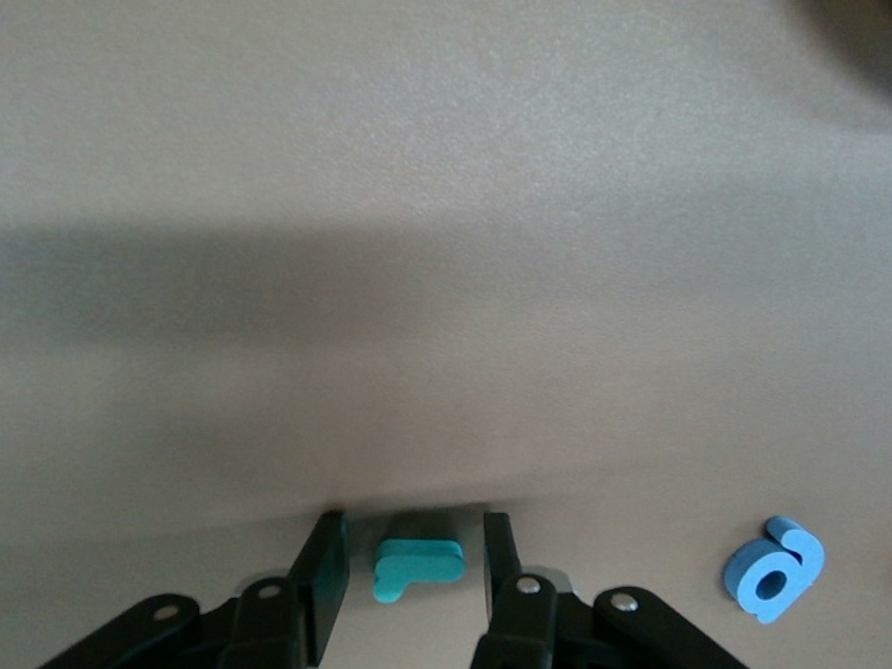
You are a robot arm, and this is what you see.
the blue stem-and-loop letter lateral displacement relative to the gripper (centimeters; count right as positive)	11.6
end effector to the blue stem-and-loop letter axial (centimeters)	1.0
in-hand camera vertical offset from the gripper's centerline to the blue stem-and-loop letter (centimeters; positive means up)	-1.4
